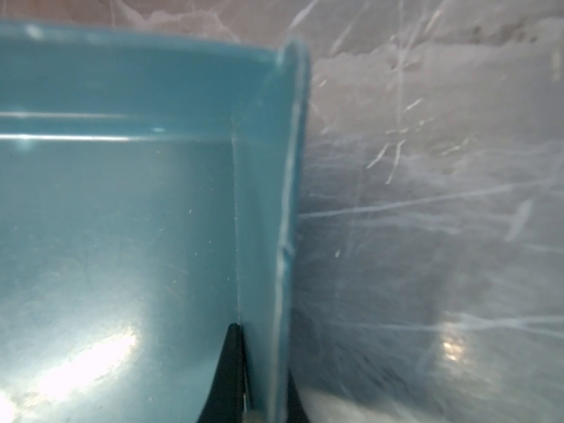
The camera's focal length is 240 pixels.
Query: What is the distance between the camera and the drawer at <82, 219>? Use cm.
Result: 8.6 cm
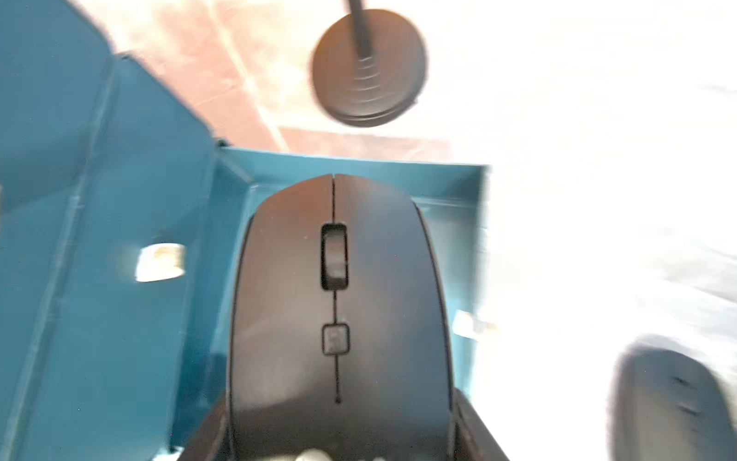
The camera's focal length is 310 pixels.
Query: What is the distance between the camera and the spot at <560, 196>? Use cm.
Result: 24.7 cm
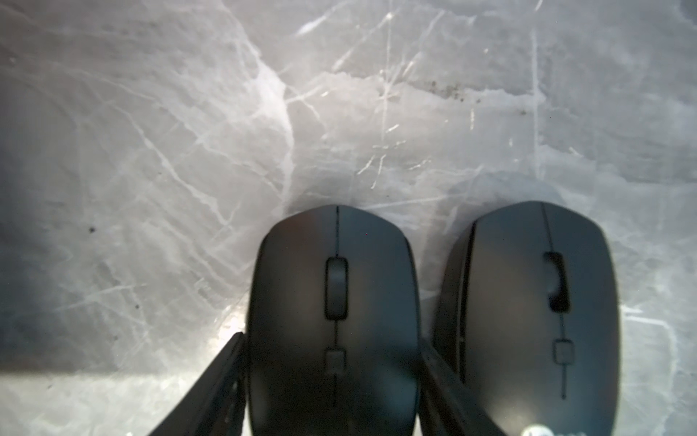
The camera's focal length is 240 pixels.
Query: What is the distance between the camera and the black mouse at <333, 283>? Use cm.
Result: 7.9 cm
